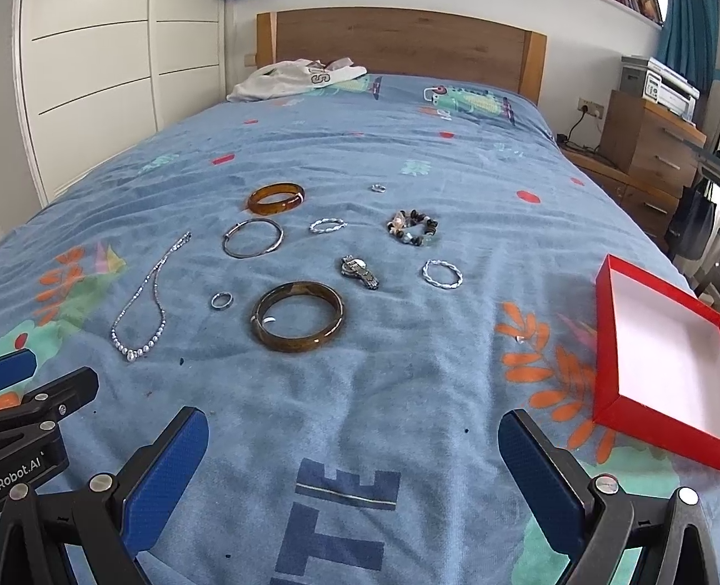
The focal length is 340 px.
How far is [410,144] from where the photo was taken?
27.19 inches

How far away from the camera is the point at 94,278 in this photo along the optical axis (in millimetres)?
308

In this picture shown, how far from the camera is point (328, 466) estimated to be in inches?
7.19

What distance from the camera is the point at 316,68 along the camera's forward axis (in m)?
1.287

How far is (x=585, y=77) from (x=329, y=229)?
6.377 ft

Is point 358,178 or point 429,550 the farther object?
point 358,178

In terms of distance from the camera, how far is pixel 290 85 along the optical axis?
127.0 centimetres

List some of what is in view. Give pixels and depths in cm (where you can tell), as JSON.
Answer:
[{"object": "amber bangle", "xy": [276, 198]}, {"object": "blue terry bedspread", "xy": [374, 388], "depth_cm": 22.4}, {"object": "beaded bracelet", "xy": [414, 227]}, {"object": "glossy dark brown bangle", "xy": [297, 316]}, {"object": "wristwatch", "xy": [360, 271], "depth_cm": 31.3}]

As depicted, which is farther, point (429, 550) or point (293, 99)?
point (293, 99)

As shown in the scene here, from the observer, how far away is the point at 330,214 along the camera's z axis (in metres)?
0.405

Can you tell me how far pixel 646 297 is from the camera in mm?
296

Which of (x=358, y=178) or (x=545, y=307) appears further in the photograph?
(x=358, y=178)

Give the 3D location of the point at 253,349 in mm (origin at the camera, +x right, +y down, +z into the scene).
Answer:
(-81, 42, 247)

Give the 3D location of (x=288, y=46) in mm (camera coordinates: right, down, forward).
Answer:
(-391, -1382, 1527)

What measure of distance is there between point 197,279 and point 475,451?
0.938 ft

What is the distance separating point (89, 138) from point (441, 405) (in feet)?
4.826

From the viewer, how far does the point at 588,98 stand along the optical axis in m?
1.371

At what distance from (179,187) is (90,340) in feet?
1.023
